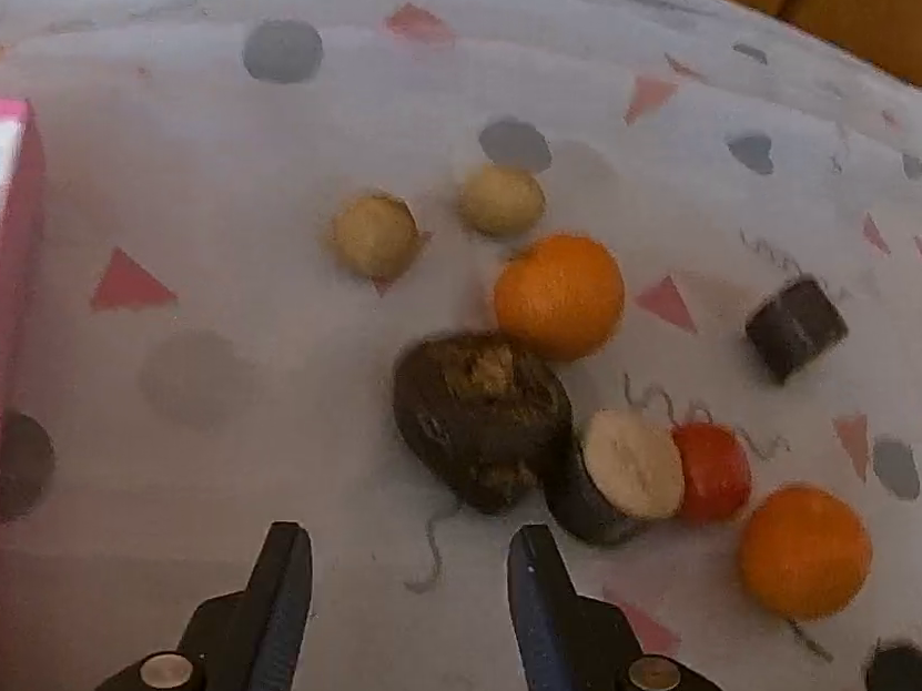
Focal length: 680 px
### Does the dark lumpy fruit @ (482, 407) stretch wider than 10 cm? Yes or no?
No

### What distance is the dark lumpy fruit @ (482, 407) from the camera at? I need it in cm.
16.1 cm

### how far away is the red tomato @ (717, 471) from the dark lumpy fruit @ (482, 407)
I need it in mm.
70 mm

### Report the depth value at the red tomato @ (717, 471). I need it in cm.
17.0 cm

